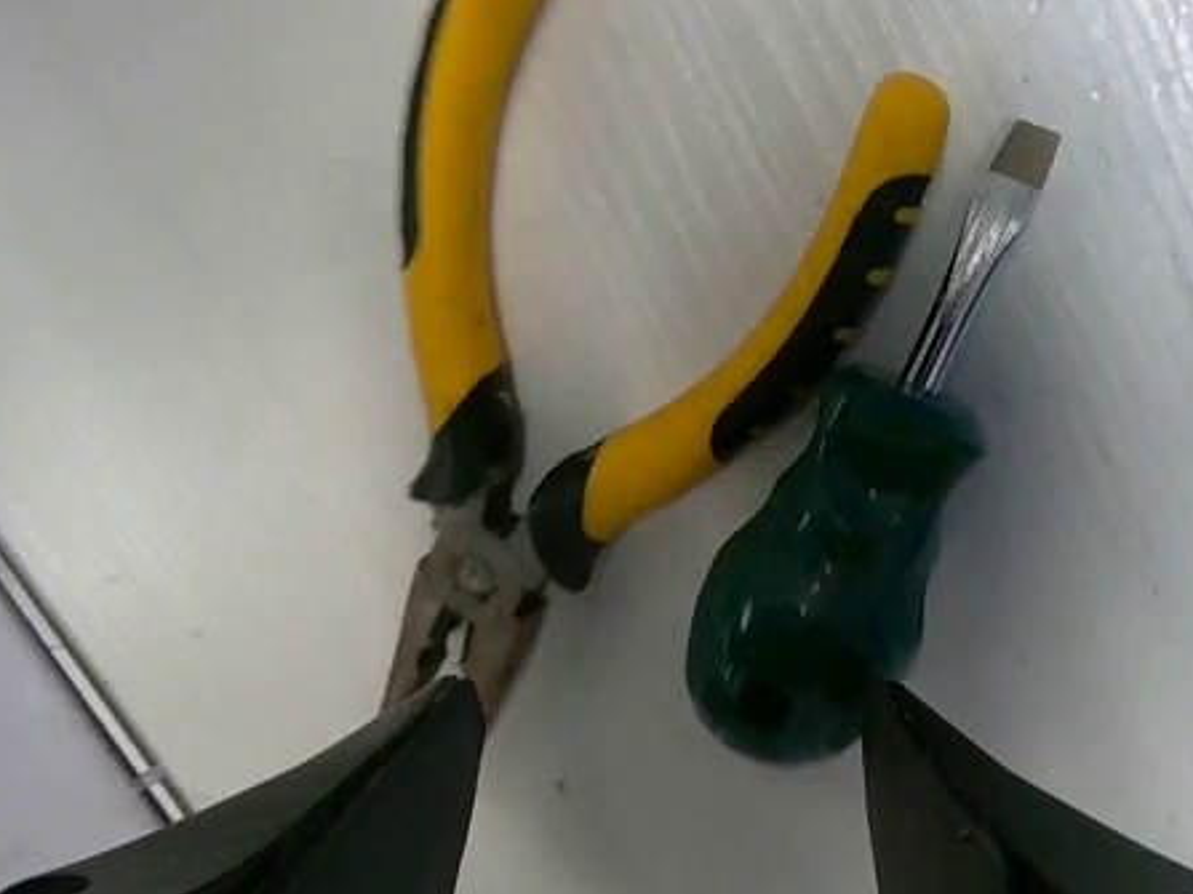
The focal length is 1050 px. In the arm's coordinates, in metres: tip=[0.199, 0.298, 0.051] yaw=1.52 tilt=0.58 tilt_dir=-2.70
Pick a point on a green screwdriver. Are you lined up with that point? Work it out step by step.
Green screwdriver: pixel (820, 575)
Where the gripper would land: (690, 676)
Gap right in the picture: about 0.019 m
Gap up in the picture: about 0.019 m
Picture right, in the arm's axes = (cos(yaw), sin(yaw)) = (cos(1.52), sin(1.52)) = (0.051, 0.999)
Picture up, in the arm's axes = (-sin(yaw), cos(yaw)) = (-0.999, 0.051)
Move = gap right * picture right + gap up * picture up = 0.019 * (0.051, 0.999) + 0.019 * (-0.999, 0.051) = (-0.018, 0.020) m
Goal = tip + move = (0.199, 0.298) + (-0.018, 0.020) = (0.181, 0.318) m
Distance to move = sqrt((-0.018)^2 + 0.020^2) = 0.027 m
Lined up (within 0.02 m)? 0.027 >= 0.02, so no
